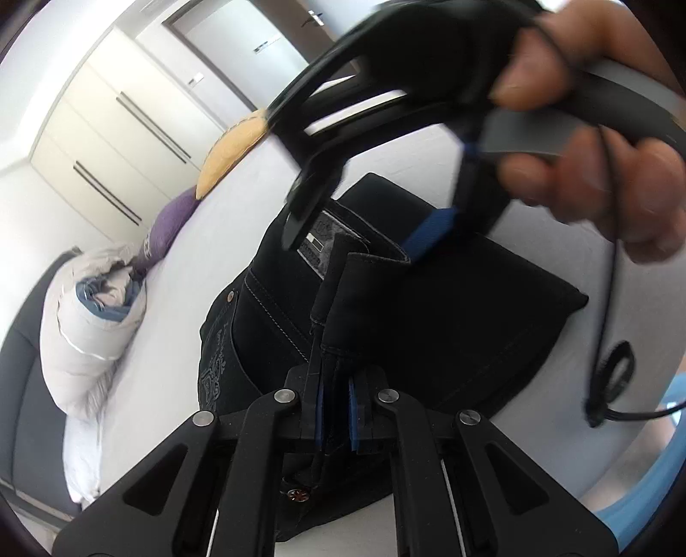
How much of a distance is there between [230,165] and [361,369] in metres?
1.114

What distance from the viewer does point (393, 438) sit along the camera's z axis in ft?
0.213

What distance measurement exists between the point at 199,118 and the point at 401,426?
3180 mm

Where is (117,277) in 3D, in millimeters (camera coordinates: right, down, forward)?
(-866, -18, 749)

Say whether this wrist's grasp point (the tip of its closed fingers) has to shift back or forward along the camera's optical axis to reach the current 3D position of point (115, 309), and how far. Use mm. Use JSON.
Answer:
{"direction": "forward", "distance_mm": 465}

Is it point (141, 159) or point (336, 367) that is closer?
point (336, 367)

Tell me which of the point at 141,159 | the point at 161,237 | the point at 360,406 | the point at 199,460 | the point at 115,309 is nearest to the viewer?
the point at 199,460

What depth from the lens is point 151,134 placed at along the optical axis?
1.822m

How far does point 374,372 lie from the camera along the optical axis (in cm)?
9.6

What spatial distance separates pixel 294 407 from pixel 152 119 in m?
3.056

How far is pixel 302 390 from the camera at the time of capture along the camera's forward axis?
0.282 feet

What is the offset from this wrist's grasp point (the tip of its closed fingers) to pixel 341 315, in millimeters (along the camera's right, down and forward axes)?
(0, -22, -32)

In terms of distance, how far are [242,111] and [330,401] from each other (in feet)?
12.081

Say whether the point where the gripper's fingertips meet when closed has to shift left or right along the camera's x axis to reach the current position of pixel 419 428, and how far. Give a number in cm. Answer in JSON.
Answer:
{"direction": "right", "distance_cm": 2.2}

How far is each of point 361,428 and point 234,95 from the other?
372.5 centimetres

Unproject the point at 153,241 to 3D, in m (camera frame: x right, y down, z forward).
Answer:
(-0.791, -0.173, 0.900)

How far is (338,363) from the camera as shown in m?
0.096

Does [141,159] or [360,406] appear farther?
[141,159]

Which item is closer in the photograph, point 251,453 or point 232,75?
point 251,453

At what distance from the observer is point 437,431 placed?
66 millimetres

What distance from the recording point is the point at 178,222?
0.925 metres

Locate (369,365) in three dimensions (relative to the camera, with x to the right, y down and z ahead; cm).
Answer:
(1.2, 3.3, 10.0)

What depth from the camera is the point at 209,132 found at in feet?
7.553

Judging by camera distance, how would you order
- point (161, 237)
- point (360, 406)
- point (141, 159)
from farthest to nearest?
point (141, 159) → point (161, 237) → point (360, 406)

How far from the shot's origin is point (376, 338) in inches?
3.91

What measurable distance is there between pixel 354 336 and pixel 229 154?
1.135 meters

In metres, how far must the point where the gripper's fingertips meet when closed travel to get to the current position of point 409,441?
0.075
